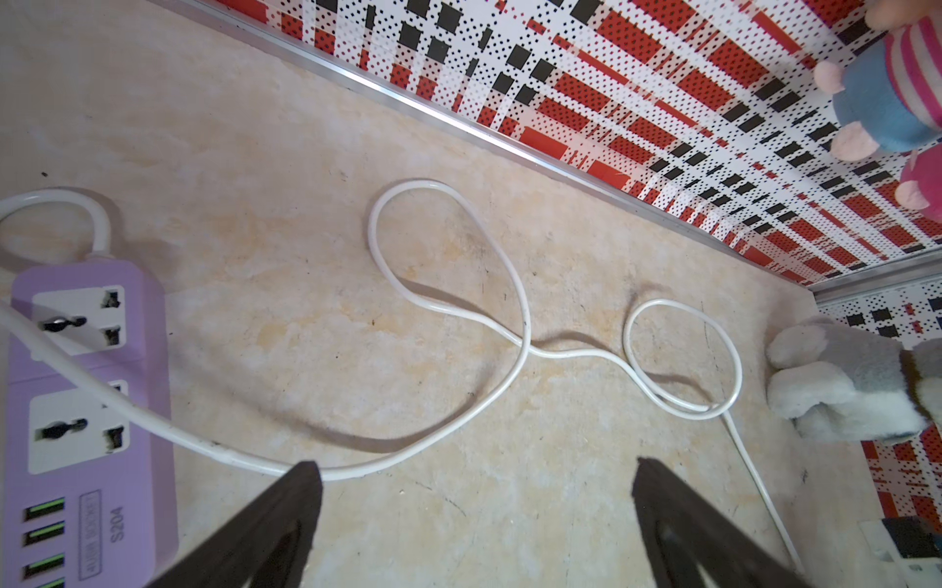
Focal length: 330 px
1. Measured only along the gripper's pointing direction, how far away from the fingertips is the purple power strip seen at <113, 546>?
27 millimetres
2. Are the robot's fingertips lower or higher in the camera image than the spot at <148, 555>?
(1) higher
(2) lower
(1) higher
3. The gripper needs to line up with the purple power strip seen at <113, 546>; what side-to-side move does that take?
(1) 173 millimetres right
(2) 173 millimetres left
(2) 173 millimetres left
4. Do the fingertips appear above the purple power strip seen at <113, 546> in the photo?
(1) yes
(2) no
(1) yes
